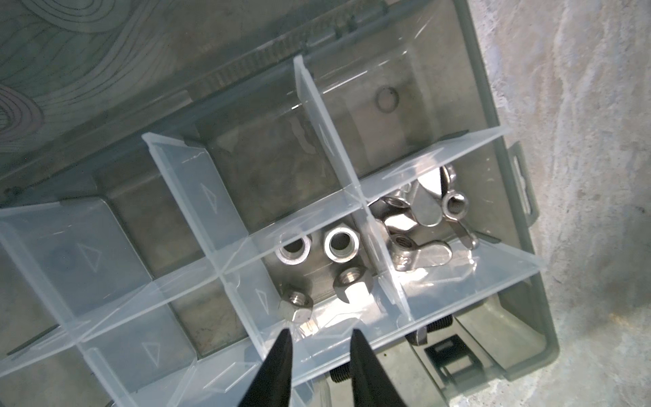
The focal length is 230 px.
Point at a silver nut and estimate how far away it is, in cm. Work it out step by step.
Pixel: (353, 282)
Opposite edges: (334, 289), (373, 280)
Size in pixels = √((373 - 334)² + (289 - 280)²) = 40 px
Physical size ≈ 2.6 cm
Depth = focal length · physical size / size in pixels = 230 · 2.6 / 40 = 14.9 cm
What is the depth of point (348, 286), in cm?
14.5
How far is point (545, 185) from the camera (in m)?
0.167
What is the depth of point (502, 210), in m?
0.126
